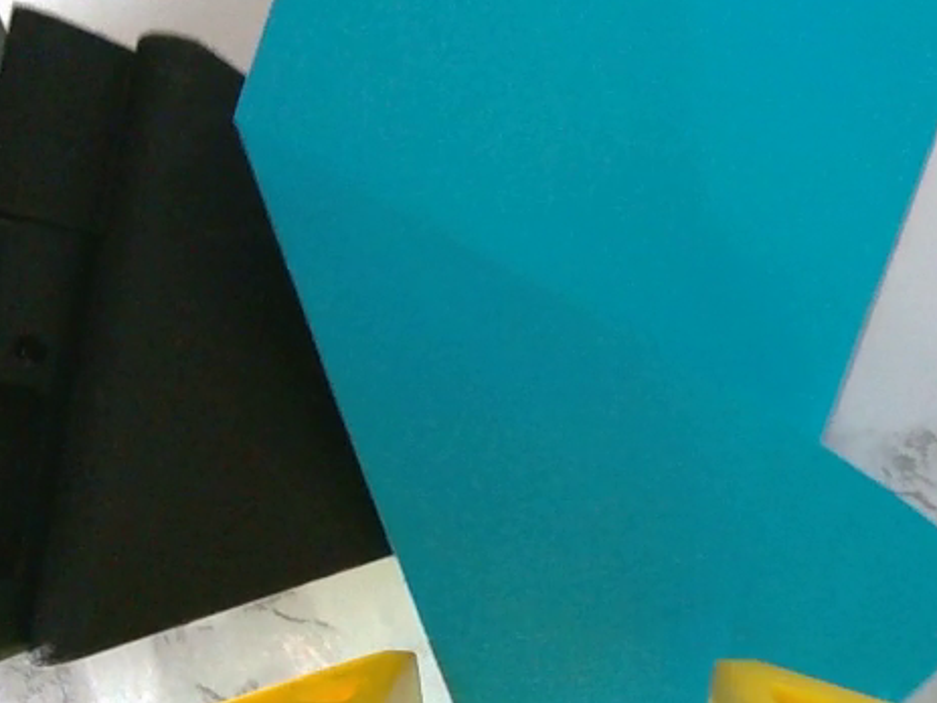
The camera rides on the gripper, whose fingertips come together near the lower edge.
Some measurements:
1. find the forward offset of the thin turquoise paper at pixel column 713, row 181 from the fingertips along the gripper's axis
Give it in cm. Digits only.
6.1
2. So if I just push forward from here, do I pass within 3 centimetres of the thin turquoise paper at pixel column 713, row 181? (Y/N)
N
